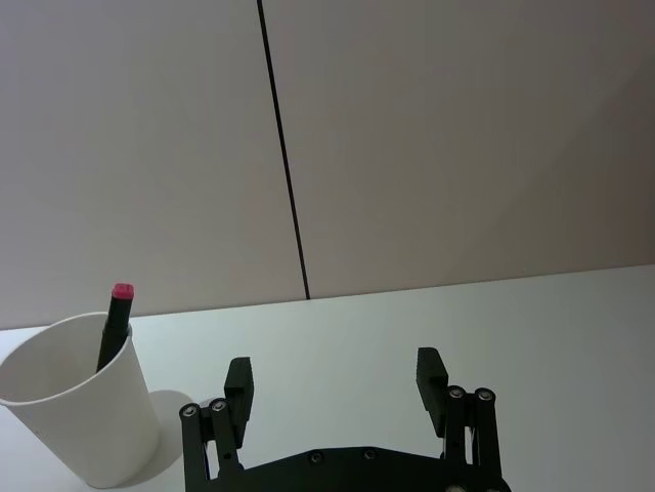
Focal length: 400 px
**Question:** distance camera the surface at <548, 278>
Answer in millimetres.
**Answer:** 481 millimetres

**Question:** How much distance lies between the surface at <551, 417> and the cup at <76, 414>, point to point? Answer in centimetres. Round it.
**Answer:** 36 centimetres

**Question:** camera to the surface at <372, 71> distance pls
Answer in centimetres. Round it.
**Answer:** 37 centimetres

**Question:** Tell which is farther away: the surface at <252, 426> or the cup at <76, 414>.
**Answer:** the surface at <252, 426>

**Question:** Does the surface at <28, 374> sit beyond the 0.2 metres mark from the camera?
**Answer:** yes

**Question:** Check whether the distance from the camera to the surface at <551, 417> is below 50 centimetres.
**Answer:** yes

